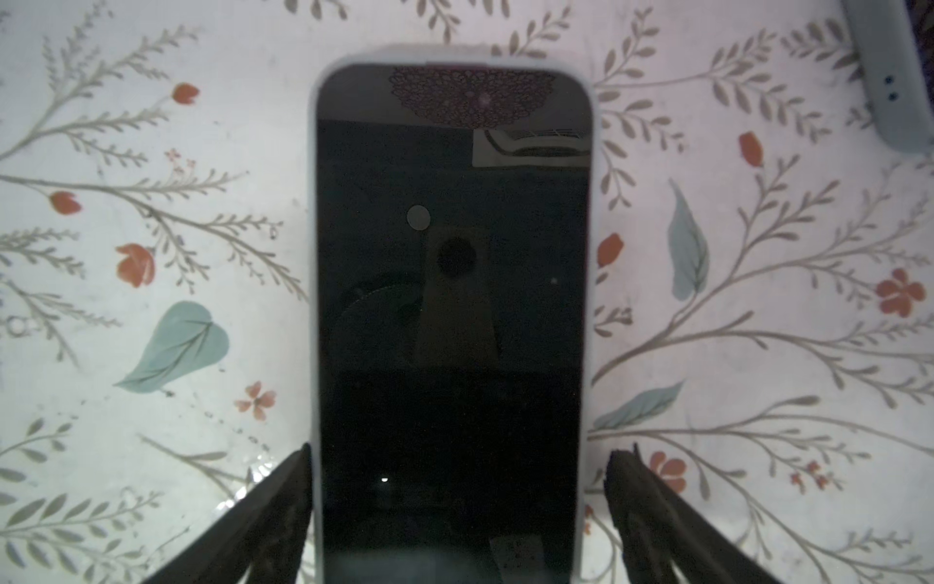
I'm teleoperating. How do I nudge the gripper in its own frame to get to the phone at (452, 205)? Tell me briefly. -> About 0.4 centimetres left, 6.6 centimetres up and 2.9 centimetres forward.
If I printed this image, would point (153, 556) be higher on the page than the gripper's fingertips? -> No.
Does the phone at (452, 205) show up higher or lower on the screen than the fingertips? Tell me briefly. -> The phone at (452, 205) is higher in the image.
